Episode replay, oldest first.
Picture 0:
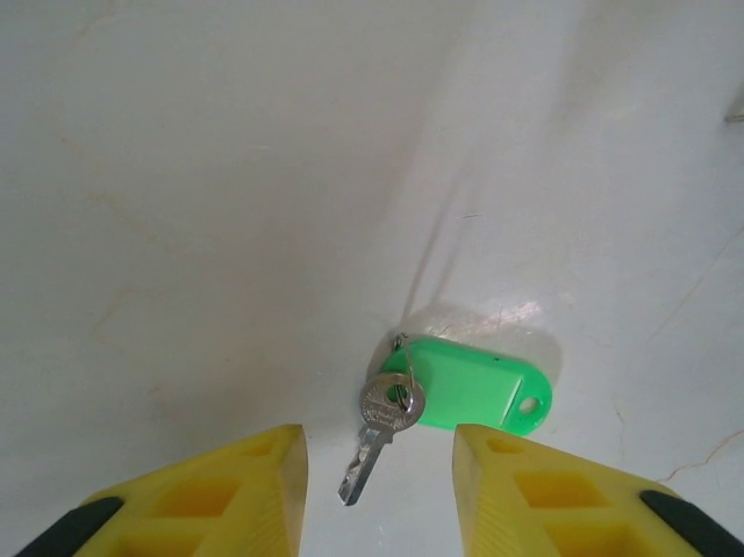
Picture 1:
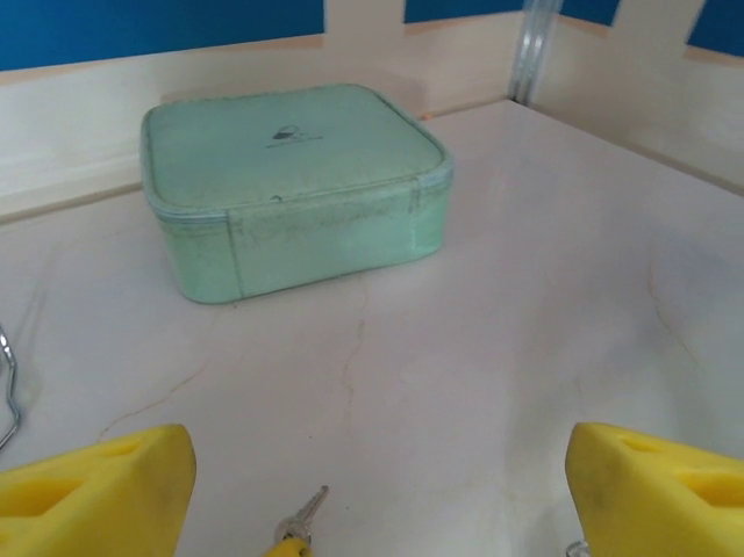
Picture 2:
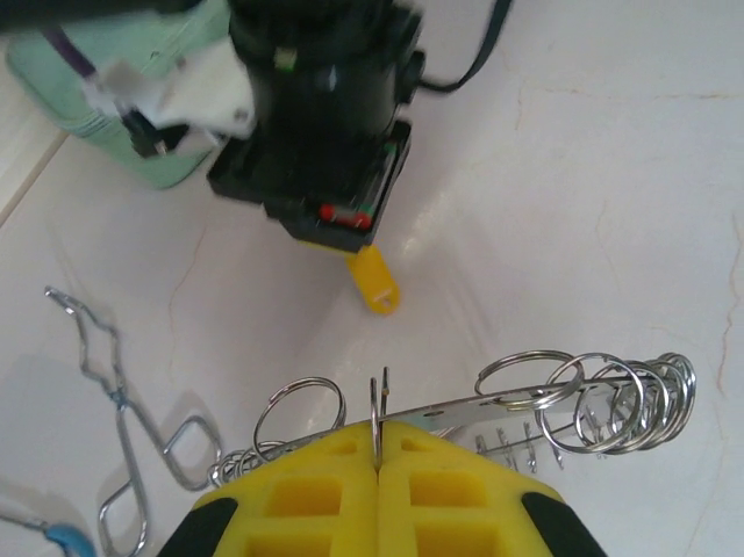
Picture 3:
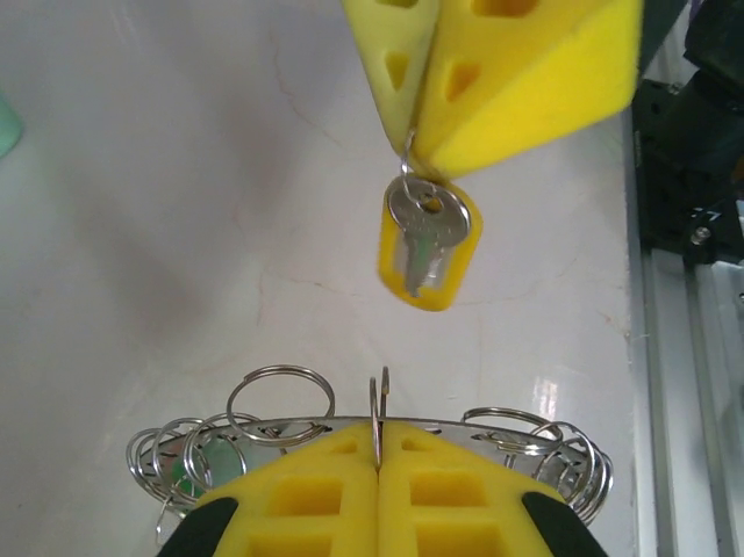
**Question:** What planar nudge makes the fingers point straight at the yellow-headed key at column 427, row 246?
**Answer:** Move 0.4 inches to the right and 1.5 inches up to align with the yellow-headed key at column 427, row 246.

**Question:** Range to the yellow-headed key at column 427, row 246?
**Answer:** 3.5 inches or so.

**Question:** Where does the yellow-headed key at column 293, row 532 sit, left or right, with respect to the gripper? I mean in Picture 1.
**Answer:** Left, as far as I can tell.

